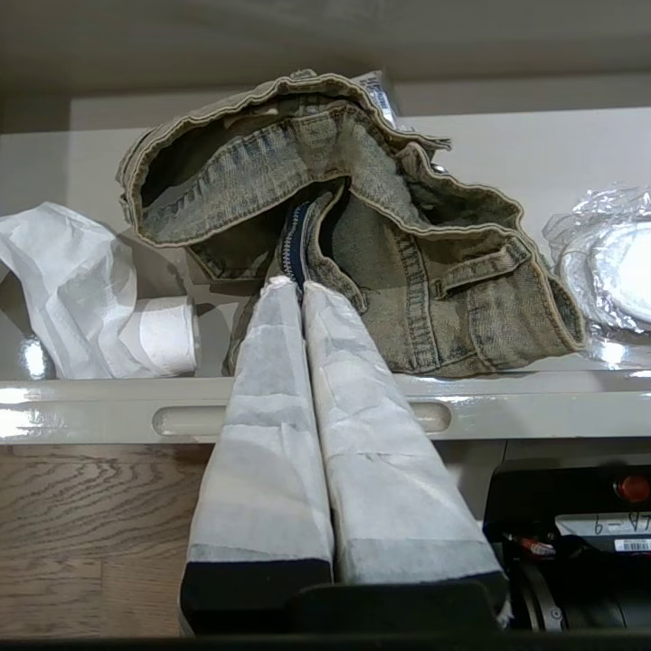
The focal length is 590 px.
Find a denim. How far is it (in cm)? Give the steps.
Location: (390, 262)
Endpoints: (180, 118), (560, 355)
Span in the image = √((560 − 180)² + (355 − 118)²) = 448 px
Physical span ≈ 21.7 cm
Depth = focal length × physical span / span in the image = 590 × 21.7 / 448 = 28.6 cm
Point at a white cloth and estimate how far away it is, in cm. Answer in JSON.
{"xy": [73, 289], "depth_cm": 39.6}
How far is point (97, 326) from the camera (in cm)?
40.2
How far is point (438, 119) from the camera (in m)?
0.491
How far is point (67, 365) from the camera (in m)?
0.382
